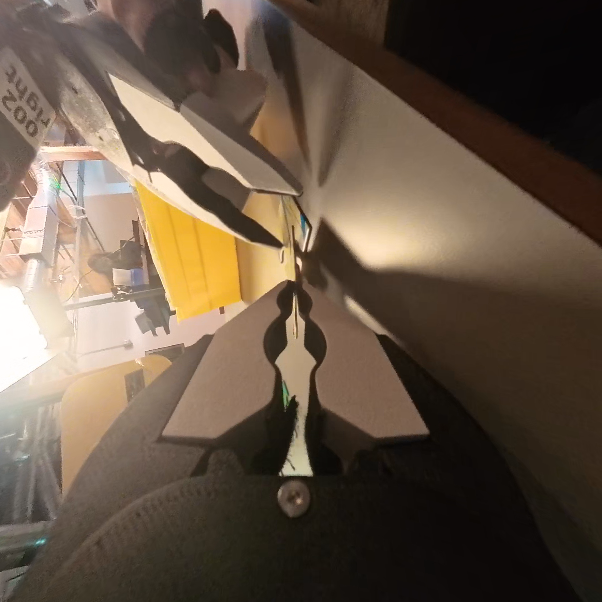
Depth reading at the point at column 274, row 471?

8.2 centimeters.

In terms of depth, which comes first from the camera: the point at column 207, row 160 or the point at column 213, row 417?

The point at column 213, row 417.

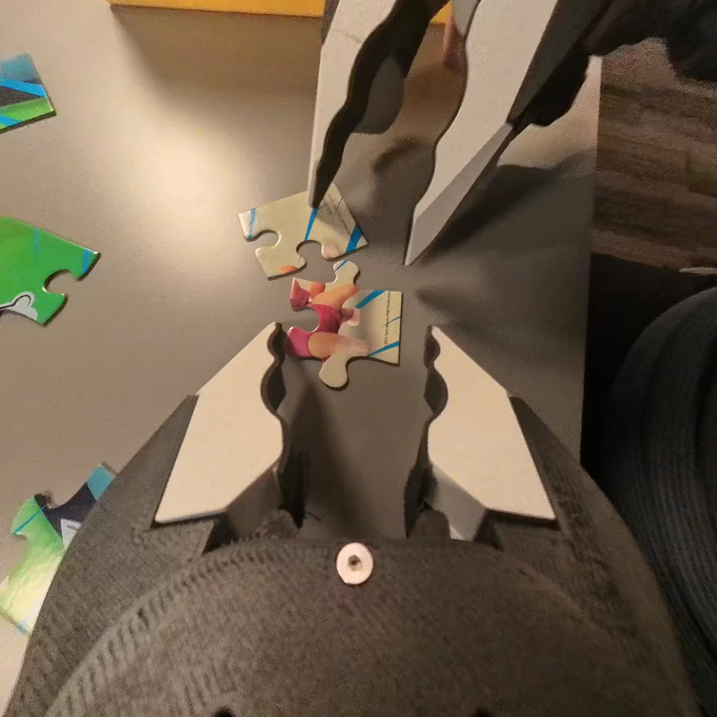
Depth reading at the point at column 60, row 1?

20.8 centimeters.

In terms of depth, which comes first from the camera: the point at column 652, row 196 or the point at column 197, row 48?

The point at column 197, row 48.

